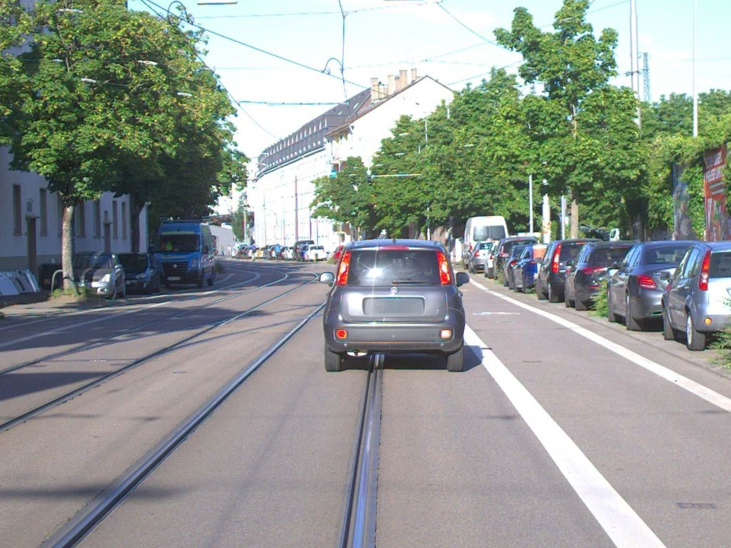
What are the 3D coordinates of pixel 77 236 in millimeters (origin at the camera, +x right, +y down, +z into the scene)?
(-10710, -1389, 66177)

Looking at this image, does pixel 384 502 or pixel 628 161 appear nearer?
pixel 384 502

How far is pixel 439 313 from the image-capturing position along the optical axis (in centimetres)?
1929

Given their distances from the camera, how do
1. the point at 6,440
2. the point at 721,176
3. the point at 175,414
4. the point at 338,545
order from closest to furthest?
the point at 338,545
the point at 6,440
the point at 175,414
the point at 721,176

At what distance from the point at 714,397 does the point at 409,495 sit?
7.66 m

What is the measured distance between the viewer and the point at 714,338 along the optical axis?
23.7m

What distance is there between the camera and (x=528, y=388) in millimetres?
18429

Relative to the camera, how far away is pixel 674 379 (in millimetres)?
19652

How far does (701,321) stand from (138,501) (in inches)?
568

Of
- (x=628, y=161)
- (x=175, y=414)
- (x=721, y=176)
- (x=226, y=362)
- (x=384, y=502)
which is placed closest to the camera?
(x=384, y=502)

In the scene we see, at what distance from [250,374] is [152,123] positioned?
1331 inches

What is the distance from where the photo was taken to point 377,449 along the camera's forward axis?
1312cm

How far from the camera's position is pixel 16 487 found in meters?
11.2

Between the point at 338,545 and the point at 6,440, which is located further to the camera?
the point at 6,440

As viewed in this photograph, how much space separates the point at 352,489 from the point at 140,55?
1642 inches

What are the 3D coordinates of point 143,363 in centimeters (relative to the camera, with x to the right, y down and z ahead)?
(-285, 114, 2290)

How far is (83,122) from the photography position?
52.4 meters

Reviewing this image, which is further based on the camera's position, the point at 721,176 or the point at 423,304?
the point at 721,176

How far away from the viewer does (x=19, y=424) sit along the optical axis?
50.3 ft

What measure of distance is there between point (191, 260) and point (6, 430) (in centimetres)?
5362

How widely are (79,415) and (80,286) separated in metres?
37.7

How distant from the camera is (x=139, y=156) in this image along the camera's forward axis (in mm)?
53521

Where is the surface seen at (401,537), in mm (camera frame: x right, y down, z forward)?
(181, 1331, 9012)
